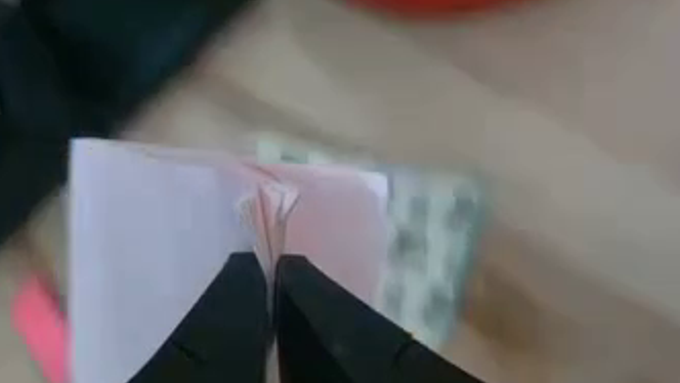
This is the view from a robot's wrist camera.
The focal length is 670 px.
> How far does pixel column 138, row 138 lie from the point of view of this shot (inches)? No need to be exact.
About 11 in
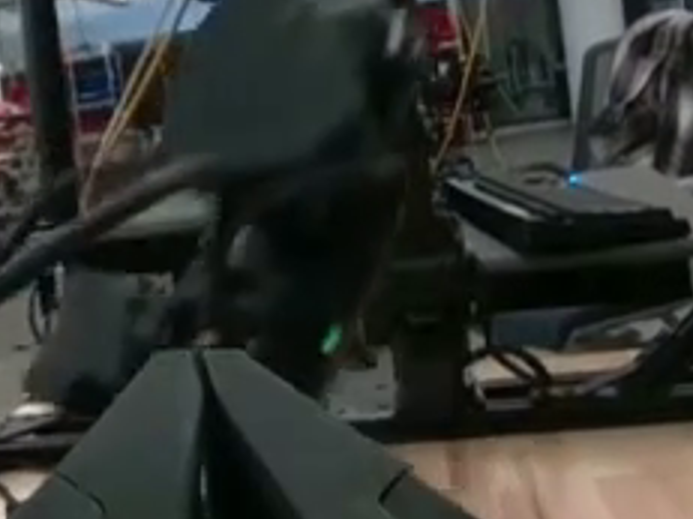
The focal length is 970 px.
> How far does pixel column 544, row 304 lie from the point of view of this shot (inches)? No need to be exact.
About 42 in
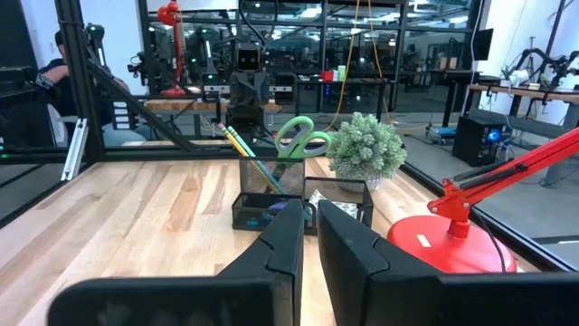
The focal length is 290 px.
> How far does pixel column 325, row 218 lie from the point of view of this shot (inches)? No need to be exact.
About 4 in
